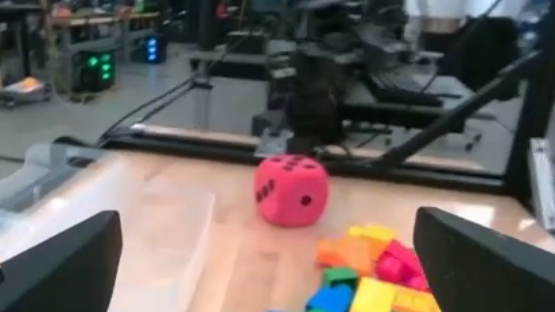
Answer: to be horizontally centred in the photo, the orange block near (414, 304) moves left.
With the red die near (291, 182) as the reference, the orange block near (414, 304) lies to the right in the picture.
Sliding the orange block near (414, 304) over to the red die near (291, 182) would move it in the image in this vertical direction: up.
